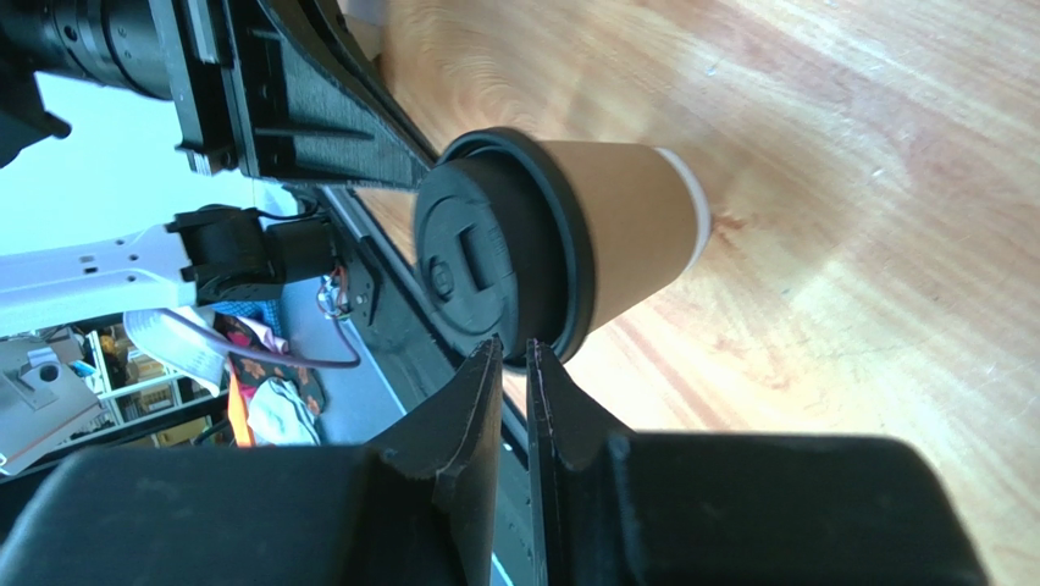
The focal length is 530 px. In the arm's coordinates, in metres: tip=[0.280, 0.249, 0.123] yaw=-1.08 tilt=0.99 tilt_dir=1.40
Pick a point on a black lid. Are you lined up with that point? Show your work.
Black lid: at (503, 247)
Going straight down, the gripper lands at: (583, 325)
Error right in the image ≈ -0.013 m
Error up in the image ≈ 0.026 m
Image right, in the arm's axes = (cos(yaw), sin(yaw)) = (cos(-1.08), sin(-1.08)) = (0.471, -0.882)
Image up, in the arm's axes = (-sin(yaw), cos(yaw)) = (0.882, 0.471)
Move = error right * image right + error up * image up = -0.013 * (0.471, -0.882) + 0.026 * (0.882, 0.471) = (0.017, 0.024) m
Target = tip + move = (0.280, 0.249) + (0.017, 0.024) = (0.297, 0.273) m
Distance to move = sqrt(0.017^2 + 0.024^2) = 0.029 m
Lined up (within 0.02 m)? 0.029 >= 0.02, so no
